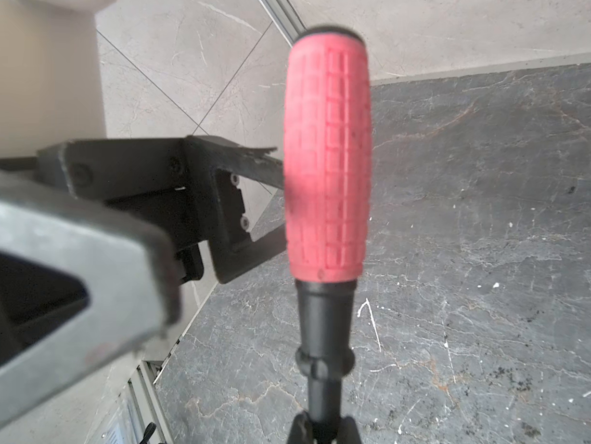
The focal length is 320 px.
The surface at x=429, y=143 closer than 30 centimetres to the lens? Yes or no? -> No.
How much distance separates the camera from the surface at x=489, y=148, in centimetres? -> 40.8 centimetres.
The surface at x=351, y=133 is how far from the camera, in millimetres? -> 72 millimetres.
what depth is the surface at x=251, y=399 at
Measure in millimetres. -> 455 millimetres.
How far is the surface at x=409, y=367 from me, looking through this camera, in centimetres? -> 33.1 centimetres.
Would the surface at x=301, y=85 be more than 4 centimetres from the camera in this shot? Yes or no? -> Yes.
